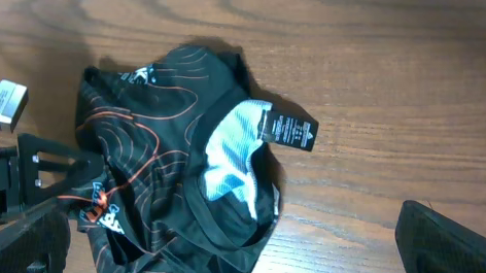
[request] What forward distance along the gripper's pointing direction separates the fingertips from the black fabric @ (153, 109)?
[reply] Something like 237 mm.
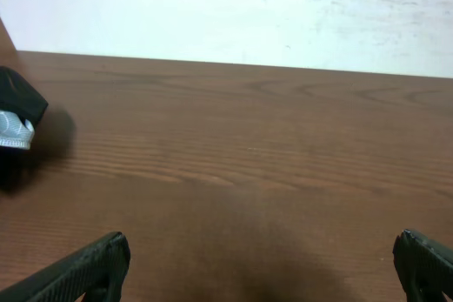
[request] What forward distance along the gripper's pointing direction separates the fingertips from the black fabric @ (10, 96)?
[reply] Something like 205 mm.
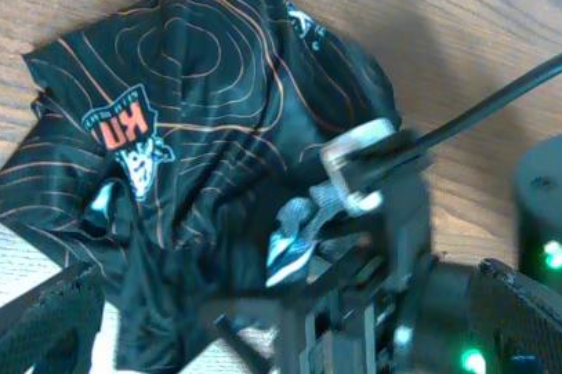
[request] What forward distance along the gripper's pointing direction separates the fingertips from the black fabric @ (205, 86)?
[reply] Something like 183 mm.
